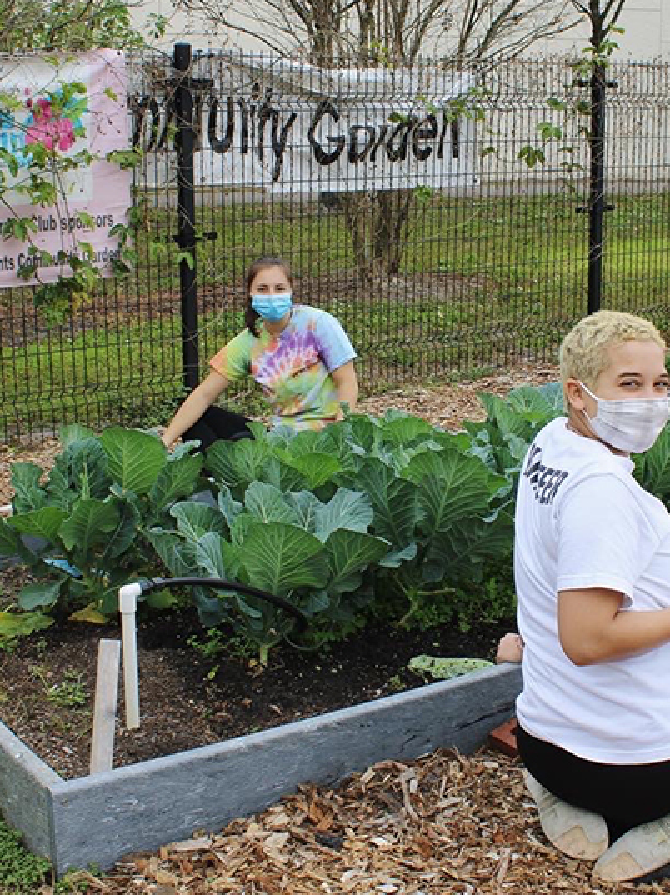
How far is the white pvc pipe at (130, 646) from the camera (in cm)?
354.6
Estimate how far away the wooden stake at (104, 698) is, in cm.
337.5
